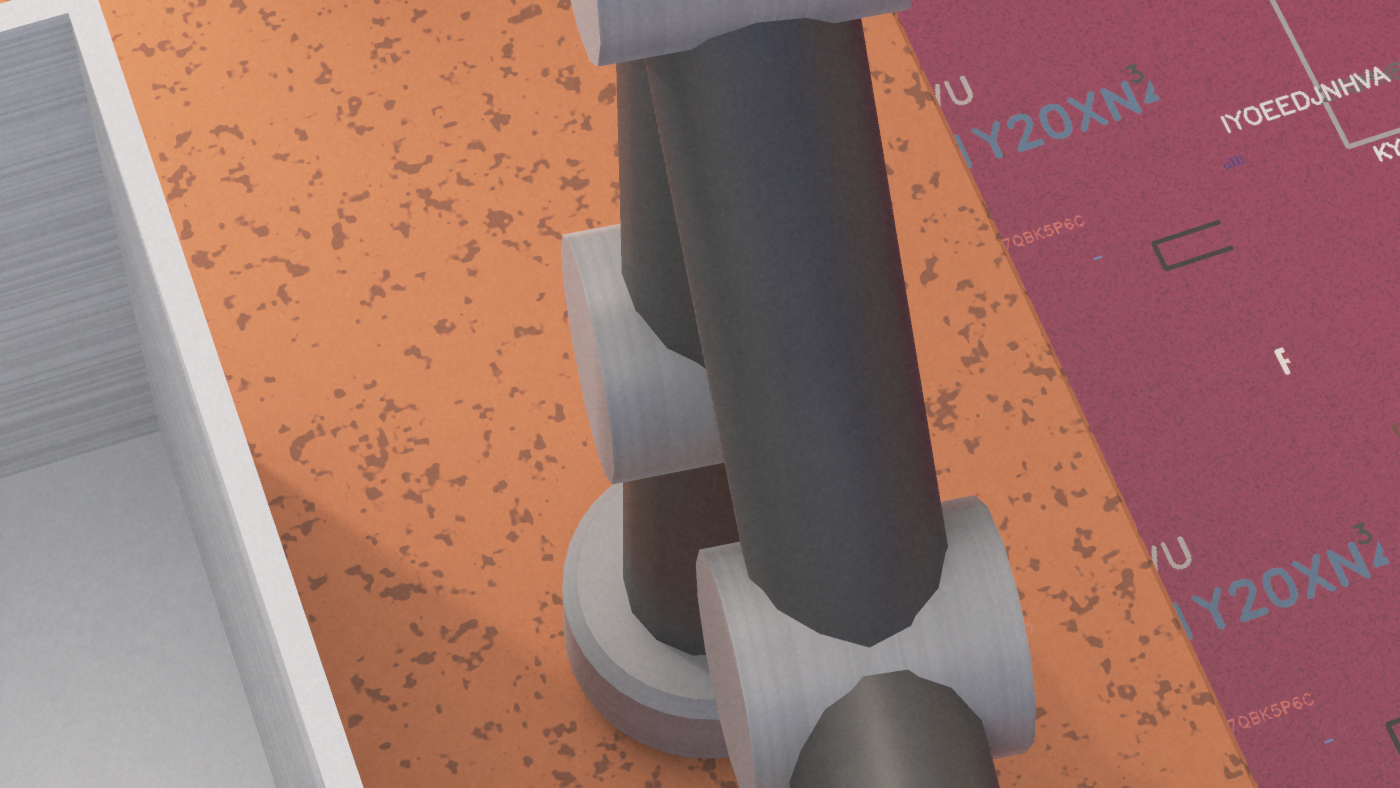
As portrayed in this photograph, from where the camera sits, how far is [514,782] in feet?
3.680

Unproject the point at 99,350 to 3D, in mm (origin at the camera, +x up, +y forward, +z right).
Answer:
(12, 1115, -162)

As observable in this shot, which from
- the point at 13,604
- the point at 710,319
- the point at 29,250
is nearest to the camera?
the point at 710,319

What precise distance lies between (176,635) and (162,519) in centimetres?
3.6

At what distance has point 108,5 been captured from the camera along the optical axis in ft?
4.050

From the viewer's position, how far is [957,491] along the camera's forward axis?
116.4 cm

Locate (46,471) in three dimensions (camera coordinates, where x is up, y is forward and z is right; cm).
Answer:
(-2.2, 115.9, -18.3)

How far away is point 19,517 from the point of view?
1.152 metres

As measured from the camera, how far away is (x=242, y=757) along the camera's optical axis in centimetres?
112.0

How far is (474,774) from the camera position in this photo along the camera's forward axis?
1.122 m

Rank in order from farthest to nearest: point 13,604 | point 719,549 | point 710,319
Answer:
point 13,604 > point 719,549 > point 710,319

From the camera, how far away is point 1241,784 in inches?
44.29

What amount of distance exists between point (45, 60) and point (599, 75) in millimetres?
271

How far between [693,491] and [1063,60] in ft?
3.232

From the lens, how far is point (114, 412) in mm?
1147

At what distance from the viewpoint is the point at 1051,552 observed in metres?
1.156

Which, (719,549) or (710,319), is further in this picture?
(719,549)

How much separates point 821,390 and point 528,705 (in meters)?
0.271

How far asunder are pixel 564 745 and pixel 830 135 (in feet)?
1.036

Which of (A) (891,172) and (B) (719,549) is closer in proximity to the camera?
(B) (719,549)

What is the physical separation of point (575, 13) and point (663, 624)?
0.884 feet

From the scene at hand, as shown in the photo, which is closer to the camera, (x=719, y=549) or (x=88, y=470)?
(x=719, y=549)

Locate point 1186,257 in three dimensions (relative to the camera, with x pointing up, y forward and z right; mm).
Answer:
(63, 1919, 226)
